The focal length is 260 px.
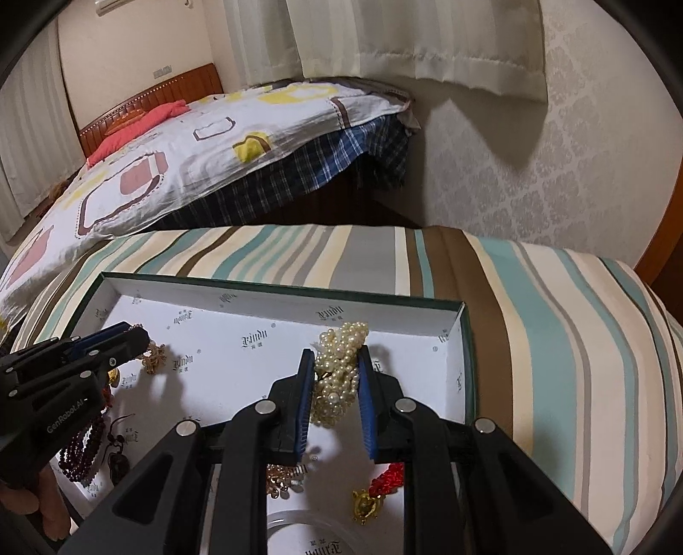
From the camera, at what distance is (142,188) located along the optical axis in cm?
42.3

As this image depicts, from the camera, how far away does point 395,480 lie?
3.83 inches

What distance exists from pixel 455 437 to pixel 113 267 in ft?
1.314

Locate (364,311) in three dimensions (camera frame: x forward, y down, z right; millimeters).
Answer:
(150, 11, 18)

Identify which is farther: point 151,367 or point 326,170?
point 326,170

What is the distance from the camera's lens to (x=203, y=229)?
31.3 centimetres

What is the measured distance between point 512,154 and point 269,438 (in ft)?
2.239

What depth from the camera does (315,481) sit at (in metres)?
0.110

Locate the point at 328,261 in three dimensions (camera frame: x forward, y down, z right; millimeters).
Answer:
(214, -25, -4)

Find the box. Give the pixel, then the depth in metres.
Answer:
[465, 337], 0.121 metres

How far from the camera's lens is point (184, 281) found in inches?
6.75

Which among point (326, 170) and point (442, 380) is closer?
point (442, 380)

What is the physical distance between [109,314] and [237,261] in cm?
16.3

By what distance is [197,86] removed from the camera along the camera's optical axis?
61.25 inches

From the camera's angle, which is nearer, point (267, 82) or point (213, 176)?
point (213, 176)

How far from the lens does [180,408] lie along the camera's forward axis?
140mm

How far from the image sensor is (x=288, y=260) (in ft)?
0.725

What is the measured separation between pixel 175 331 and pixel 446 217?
2.631 feet

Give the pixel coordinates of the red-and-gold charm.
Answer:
(376, 495)
